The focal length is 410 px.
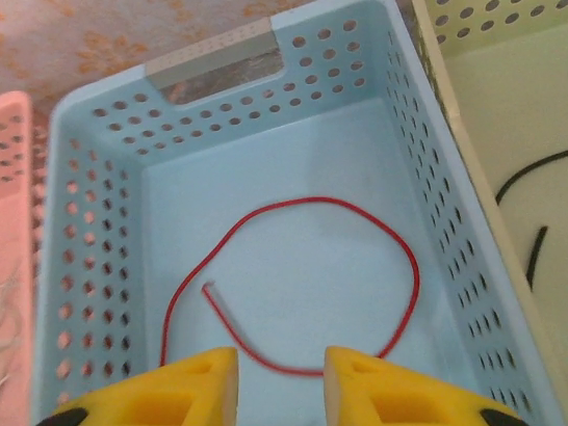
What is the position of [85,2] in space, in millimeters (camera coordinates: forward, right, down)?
(275, -136, -145)

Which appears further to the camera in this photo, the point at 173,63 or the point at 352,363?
the point at 173,63

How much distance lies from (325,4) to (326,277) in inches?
6.10

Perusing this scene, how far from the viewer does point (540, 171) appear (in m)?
0.237

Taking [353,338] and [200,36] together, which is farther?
[200,36]

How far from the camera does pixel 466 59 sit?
0.272m

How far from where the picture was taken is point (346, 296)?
9.48 inches

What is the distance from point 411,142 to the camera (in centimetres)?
23.2

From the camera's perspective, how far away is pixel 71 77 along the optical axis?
0.333 meters

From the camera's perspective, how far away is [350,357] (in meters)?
0.083

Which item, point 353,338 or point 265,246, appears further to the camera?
point 265,246

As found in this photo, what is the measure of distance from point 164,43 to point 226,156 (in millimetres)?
107

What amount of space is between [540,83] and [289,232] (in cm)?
18.4

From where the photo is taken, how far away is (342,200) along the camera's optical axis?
0.262 metres

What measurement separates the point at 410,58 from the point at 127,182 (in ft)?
0.678

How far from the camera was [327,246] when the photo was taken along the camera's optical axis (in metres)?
0.255

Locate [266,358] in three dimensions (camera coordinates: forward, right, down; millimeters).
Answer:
(241, -10, 87)

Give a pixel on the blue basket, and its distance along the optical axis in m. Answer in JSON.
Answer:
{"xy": [89, 278], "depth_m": 0.233}
